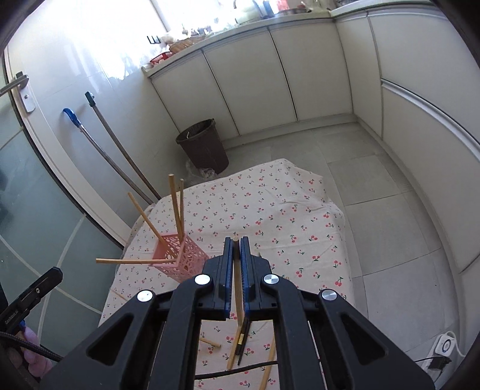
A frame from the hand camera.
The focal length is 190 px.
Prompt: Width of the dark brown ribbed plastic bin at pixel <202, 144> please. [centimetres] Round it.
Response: 22 centimetres

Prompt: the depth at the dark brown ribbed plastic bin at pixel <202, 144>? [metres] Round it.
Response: 0.99 metres

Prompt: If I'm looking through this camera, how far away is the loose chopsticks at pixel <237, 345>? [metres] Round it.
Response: 0.24 metres

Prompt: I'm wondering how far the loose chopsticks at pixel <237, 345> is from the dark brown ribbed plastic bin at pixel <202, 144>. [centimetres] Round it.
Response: 95 centimetres

